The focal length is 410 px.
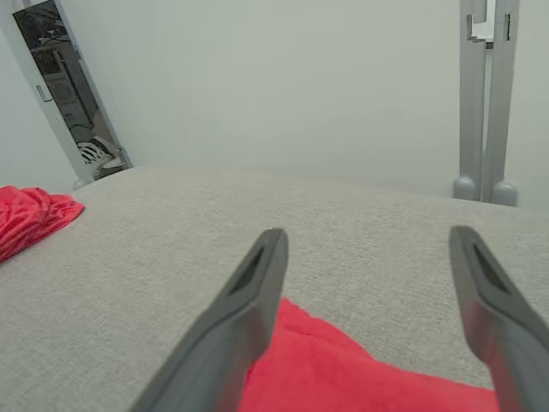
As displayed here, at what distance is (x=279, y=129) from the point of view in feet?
2.92

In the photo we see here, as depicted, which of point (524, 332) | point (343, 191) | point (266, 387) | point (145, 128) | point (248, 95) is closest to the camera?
point (524, 332)

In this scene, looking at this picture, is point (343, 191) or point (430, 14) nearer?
point (343, 191)

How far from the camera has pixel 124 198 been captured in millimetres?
574

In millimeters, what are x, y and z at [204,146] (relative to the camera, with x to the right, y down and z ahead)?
(-170, -149, 1075)

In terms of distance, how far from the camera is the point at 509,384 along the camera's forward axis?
0.209 feet

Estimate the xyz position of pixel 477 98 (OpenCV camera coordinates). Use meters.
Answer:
(0.320, -0.171, 0.602)

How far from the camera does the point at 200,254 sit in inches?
15.80

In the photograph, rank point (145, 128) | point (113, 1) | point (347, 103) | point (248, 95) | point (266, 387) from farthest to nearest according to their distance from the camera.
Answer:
point (145, 128), point (113, 1), point (248, 95), point (347, 103), point (266, 387)

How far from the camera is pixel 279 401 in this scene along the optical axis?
0.20 m

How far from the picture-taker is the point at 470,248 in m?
0.09

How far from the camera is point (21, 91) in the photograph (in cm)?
93.1

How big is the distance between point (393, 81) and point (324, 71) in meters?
0.14

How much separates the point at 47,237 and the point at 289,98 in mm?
493

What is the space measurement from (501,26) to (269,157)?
556 mm

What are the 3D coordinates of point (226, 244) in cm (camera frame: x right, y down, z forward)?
(-4.4, 3.7, 40.6)

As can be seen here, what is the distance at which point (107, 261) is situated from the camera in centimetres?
43.5

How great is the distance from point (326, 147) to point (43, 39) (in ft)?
5.26

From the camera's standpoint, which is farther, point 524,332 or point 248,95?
point 248,95

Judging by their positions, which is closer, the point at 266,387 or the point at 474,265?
the point at 474,265

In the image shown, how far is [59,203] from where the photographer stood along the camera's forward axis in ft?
1.87

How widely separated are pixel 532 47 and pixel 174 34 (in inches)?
28.45

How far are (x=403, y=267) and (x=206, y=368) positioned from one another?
272 mm
